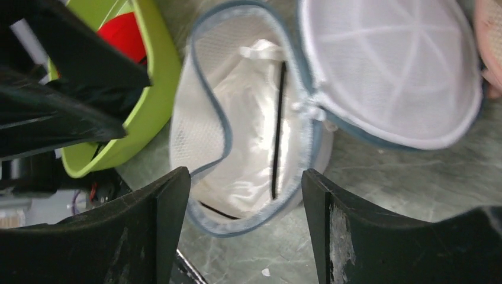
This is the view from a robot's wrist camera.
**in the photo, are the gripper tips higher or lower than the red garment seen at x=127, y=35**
lower

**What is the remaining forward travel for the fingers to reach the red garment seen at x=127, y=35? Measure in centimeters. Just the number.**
32.0

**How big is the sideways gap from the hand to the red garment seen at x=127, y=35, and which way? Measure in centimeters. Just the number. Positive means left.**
20.6

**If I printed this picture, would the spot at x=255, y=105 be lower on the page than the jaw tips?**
no

